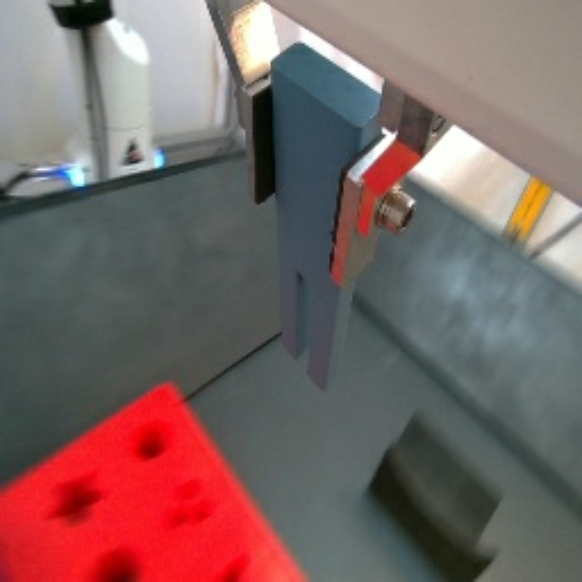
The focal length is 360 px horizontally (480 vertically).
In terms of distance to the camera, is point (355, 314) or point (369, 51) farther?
point (355, 314)

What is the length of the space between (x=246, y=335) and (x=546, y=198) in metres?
0.523

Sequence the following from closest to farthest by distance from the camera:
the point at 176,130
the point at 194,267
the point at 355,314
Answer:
the point at 194,267, the point at 355,314, the point at 176,130

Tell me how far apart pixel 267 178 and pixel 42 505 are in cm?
30.3

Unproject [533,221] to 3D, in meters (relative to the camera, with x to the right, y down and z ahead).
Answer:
(0.427, -0.092, 0.605)

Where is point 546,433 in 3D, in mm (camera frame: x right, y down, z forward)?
(374, 150, 503)

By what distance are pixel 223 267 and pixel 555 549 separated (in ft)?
1.626

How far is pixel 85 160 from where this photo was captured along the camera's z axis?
0.577 meters

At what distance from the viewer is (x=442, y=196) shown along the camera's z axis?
0.642 meters

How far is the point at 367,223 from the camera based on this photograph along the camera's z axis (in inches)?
4.63

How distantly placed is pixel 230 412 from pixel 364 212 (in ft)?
1.245

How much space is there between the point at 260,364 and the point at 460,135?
1.639 feet

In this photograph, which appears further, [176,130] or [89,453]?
[176,130]

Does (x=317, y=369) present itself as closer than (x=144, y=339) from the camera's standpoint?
Yes

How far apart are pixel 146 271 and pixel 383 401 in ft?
1.160

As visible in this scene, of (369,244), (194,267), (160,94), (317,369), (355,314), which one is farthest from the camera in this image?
(160,94)

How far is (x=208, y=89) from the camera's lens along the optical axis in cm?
103.9

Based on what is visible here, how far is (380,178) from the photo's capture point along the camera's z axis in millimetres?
107

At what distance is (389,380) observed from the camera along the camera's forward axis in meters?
0.551

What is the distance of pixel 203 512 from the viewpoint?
12.98 inches

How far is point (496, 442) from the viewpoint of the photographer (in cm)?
51.8

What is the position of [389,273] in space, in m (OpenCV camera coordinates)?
(0.189, -0.026, 0.636)

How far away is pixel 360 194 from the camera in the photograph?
11.2 cm
